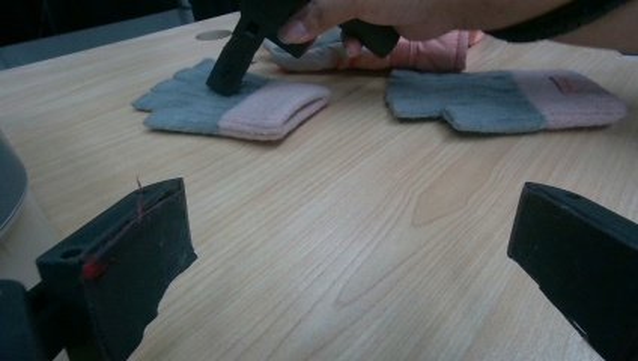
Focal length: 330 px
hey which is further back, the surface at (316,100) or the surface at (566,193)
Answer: the surface at (316,100)
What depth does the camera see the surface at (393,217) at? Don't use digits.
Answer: seventeen centimetres
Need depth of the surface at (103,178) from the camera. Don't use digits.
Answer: twenty-one centimetres
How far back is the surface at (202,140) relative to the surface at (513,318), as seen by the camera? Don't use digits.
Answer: eleven centimetres
